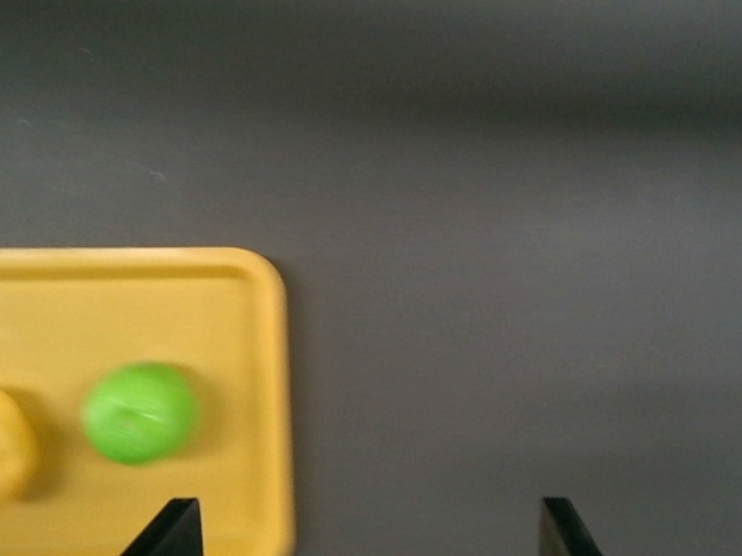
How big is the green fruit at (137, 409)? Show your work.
Real size: about 7.2 cm
Edge pixels: (118, 369), (161, 456)
Apparent size = sqrt((161 - 118)^2 + (456 - 369)^2) = 97 px
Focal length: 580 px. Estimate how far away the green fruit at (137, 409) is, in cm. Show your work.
Depth = focal length * real size / apparent size = 580 * 7.2 / 97 = 43.1 cm
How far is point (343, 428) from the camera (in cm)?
48.9
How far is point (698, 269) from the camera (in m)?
0.52
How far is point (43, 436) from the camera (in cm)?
45.8
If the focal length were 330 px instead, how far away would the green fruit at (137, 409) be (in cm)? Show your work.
Depth = focal length * real size / apparent size = 330 * 7.2 / 97 = 24.5 cm
